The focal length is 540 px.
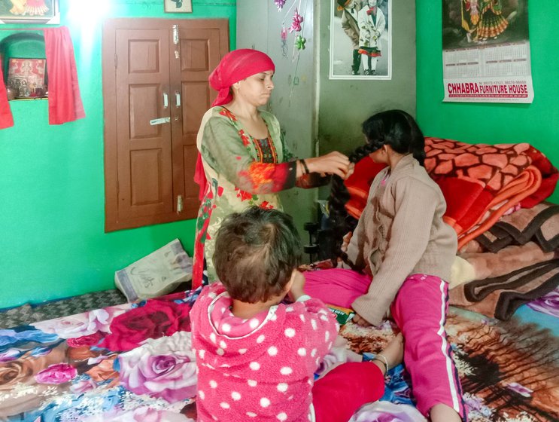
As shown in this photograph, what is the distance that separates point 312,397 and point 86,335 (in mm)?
885

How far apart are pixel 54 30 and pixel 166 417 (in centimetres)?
292

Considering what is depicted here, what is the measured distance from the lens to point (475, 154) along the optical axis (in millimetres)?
2213

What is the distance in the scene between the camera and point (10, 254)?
3.57 meters

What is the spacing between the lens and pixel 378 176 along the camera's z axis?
87.3 inches

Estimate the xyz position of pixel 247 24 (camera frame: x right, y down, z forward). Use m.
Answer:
(-0.23, -1.30, 3.76)

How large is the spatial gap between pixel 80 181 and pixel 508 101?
2765 millimetres

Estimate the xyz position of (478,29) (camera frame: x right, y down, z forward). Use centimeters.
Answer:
(92, -84, 248)

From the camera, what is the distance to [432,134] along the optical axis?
288cm

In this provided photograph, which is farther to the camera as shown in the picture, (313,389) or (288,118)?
(288,118)

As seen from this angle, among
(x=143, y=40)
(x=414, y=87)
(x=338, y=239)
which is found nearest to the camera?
(x=338, y=239)

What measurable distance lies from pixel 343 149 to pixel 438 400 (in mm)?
1754

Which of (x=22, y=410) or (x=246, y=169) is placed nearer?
(x=22, y=410)

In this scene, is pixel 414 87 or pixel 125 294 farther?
pixel 125 294

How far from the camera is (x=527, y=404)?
1.41m

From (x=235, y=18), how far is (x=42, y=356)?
304 cm

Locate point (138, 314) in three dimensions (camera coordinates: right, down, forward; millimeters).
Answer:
(-511, 374, 1943)

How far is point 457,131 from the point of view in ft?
8.92

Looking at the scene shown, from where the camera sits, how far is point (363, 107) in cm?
290

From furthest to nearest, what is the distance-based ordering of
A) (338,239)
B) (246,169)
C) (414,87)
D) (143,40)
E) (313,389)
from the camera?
(143,40) → (414,87) → (338,239) → (246,169) → (313,389)

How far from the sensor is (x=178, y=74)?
153 inches

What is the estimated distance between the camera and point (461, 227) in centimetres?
203

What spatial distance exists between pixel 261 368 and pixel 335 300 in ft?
2.99
